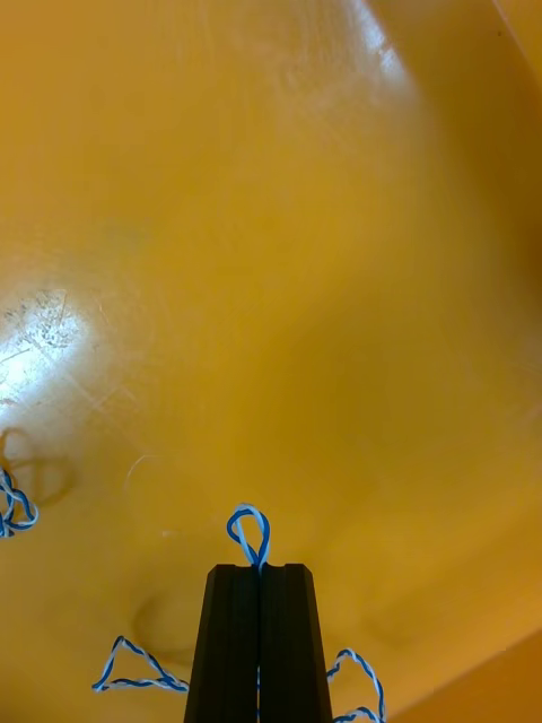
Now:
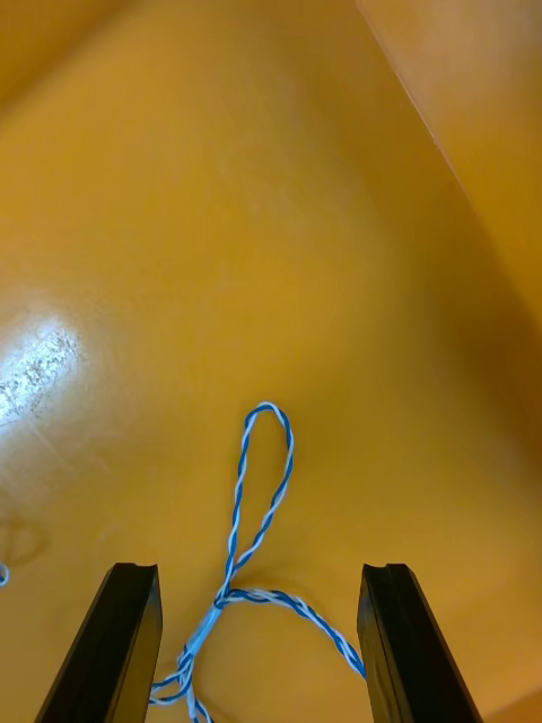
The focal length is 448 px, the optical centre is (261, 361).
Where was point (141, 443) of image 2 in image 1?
[165, 364]
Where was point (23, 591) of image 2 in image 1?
[55, 531]
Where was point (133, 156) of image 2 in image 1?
[128, 30]
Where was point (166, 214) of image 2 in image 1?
[171, 98]
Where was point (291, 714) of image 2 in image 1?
[342, 638]
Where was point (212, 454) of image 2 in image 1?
[242, 371]
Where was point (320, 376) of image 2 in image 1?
[354, 275]
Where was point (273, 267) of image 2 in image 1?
[296, 151]
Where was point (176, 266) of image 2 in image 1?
[187, 159]
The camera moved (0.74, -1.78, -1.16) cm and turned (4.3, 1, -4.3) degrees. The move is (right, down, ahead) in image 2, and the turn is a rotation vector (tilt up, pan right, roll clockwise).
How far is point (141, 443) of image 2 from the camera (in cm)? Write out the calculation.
In image 1: (165, 364)
Lens distortion: small
Without the rotation = (165, 364) rotated by (-4.3, -1, 4.3) degrees = (155, 390)
Disparity in y = 390 - 443 = -53 px
Pixels from centre = 390 - 361 = 29 px
Depth = (focal length · move down - pixels from centre · move ahead) / disparity = (448 · (-1.78) - 29 · (-1.16)) / (-53) = (-797.44 - (-33.64)) / (-53) = -763.8 / (-53) = 14.4 cm
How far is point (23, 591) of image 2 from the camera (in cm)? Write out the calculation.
In image 1: (55, 531)
Lens distortion: small
Without the rotation = (55, 531) rotated by (-4.3, -1, 4.3) degrees = (25, 555)
Disparity in y = 555 - 591 = -36 px
Pixels from centre = 555 - 361 = 194 px
Depth = (focal length · move down - pixels from centre · move ahead) / disparity = (448 · (-1.78) - 194 · (-1.16)) / (-36) = (-797.44 - (-225.04)) / (-36) = -572.4 / (-36) = 15.9 cm
